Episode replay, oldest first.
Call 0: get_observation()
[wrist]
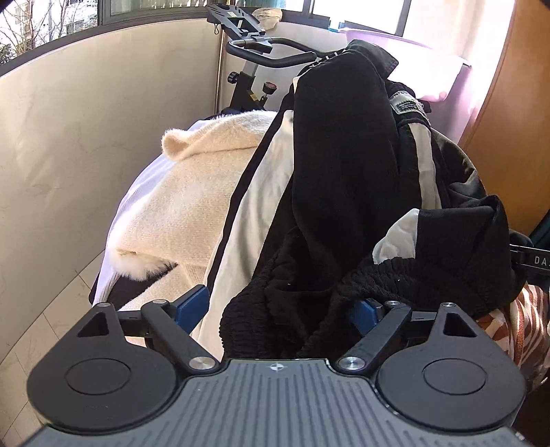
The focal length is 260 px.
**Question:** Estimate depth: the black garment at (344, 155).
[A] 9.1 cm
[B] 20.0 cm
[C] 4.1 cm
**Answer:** [B]

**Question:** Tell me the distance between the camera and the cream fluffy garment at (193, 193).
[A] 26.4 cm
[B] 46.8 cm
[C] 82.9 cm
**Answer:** [A]

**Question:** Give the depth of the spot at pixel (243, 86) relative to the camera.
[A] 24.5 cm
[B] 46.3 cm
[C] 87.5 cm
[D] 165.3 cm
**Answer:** [C]

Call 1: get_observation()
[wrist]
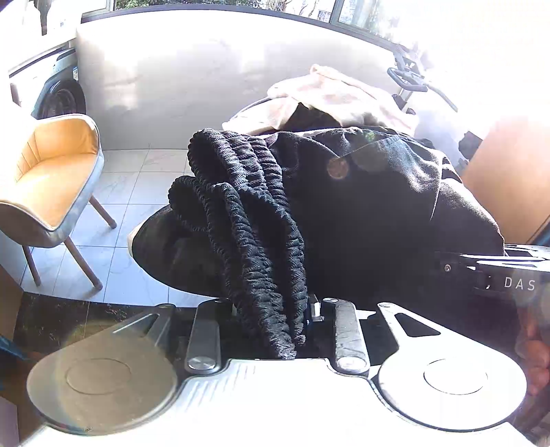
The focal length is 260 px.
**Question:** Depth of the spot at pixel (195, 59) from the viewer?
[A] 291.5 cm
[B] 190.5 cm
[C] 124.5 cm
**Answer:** [C]

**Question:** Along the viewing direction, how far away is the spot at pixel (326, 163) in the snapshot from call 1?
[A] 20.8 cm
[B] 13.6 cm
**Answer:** [B]

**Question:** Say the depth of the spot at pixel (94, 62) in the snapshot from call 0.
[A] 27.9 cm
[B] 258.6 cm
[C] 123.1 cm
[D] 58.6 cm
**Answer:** [D]

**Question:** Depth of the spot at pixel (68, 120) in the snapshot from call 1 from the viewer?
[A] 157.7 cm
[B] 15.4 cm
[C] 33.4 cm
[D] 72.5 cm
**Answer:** [D]

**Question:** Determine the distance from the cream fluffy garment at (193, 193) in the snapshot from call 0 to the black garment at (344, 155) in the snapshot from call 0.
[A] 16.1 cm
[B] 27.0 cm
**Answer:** [A]

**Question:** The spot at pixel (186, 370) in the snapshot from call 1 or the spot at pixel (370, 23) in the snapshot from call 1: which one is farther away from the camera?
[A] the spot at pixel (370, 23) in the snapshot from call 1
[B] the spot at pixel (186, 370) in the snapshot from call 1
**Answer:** [A]

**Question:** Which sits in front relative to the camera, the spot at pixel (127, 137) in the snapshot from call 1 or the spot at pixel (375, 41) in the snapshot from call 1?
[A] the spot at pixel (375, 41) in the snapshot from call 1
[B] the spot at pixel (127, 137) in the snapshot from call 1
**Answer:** [A]

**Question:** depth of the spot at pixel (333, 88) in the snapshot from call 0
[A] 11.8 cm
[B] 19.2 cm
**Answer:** [B]

